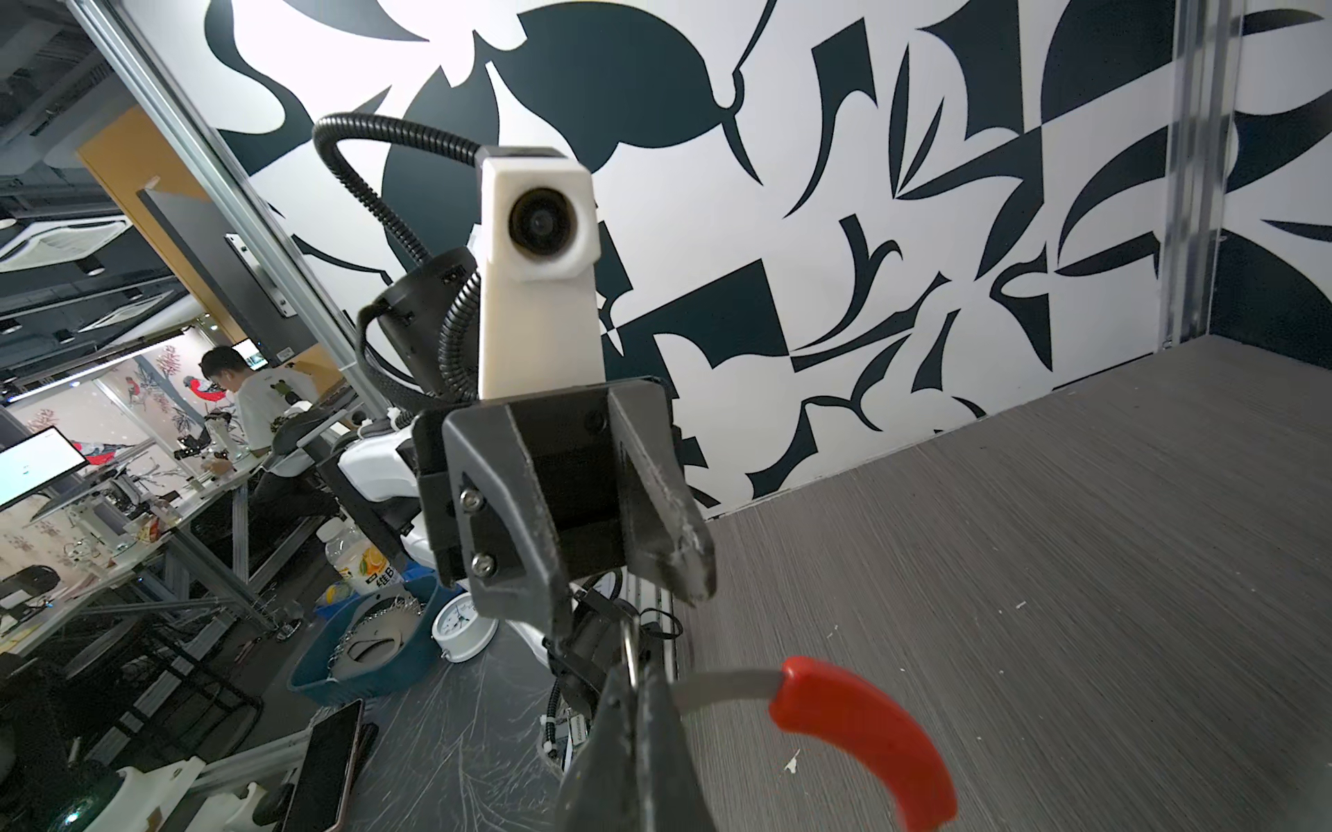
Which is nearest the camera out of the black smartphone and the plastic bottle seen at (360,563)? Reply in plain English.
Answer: The black smartphone, I think.
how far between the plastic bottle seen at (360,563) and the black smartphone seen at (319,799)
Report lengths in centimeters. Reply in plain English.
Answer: I'd say 33.3 cm.
